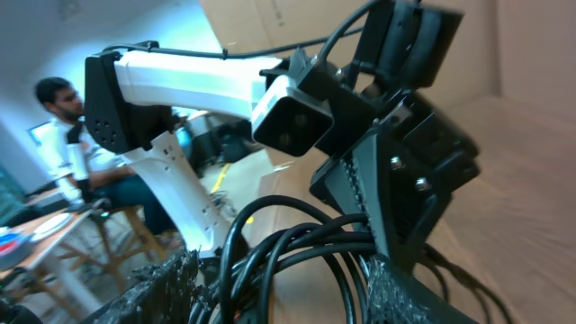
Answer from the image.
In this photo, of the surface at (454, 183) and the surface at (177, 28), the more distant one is the surface at (177, 28).
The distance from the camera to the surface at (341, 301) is 19.2in.
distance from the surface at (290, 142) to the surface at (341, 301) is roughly 15.6in
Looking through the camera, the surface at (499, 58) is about 34.6in away.
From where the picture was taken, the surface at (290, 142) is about 7.5in away.
